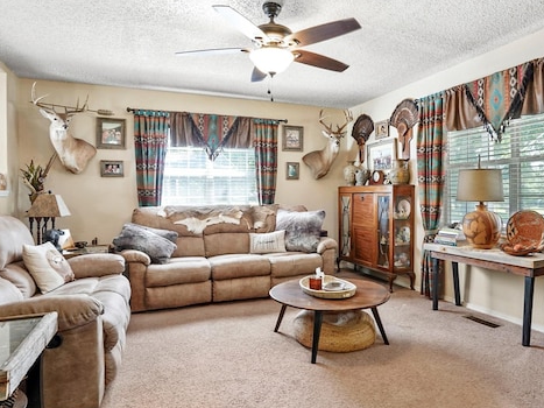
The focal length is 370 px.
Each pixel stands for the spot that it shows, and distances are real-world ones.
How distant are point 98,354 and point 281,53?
85.1 inches

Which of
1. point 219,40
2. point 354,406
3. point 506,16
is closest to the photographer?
point 354,406

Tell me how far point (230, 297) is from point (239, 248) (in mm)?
831

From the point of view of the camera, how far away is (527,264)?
8.72 feet

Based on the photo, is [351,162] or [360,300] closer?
[360,300]

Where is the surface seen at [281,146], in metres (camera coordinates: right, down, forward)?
(0.15, -0.86, 5.65)

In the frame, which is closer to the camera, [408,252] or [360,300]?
[360,300]

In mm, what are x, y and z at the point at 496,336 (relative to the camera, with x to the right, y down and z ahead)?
(1856, 1091, 2912)

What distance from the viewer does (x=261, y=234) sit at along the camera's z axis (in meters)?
4.81

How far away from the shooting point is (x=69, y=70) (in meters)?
4.30

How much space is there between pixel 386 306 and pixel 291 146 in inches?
113

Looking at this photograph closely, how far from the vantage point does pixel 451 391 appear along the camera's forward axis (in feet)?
6.90

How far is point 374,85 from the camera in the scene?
4.68 m

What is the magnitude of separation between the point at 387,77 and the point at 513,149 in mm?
1668

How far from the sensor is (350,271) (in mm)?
5619

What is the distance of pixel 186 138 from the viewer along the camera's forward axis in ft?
16.9

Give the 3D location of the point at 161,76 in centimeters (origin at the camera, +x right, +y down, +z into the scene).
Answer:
(-126, -147, 447)

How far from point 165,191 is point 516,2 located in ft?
14.0

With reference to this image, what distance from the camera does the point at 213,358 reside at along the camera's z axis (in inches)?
106

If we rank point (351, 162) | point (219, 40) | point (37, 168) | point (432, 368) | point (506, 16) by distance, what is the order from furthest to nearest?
1. point (351, 162)
2. point (37, 168)
3. point (219, 40)
4. point (506, 16)
5. point (432, 368)

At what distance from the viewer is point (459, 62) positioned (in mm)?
3799

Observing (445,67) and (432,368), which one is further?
(445,67)

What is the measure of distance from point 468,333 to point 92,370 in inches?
110
